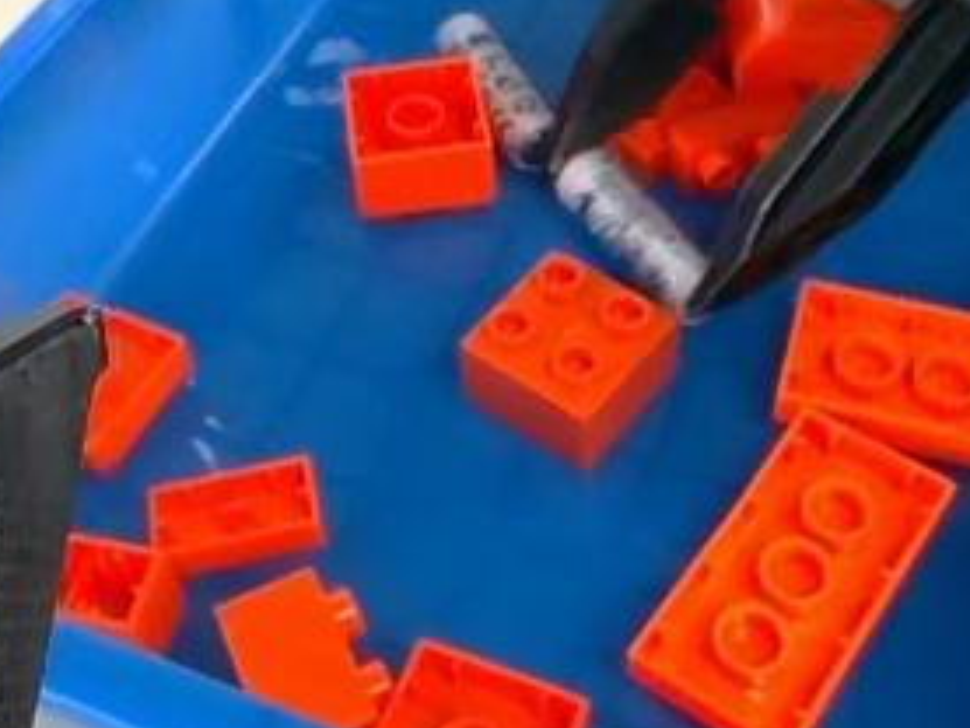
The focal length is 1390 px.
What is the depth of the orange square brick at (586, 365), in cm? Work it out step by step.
Real size ≈ 3.3 cm
Opposite edges: (495, 310), (647, 403)
Size in pixels = √((647 - 495)² + (403 - 310)²) = 178 px
Depth = focal length × real size / size in pixels = 1390 × 3.3 / 178 = 25.8 cm
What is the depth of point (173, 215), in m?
0.305
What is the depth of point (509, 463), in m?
0.258
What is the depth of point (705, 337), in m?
0.273
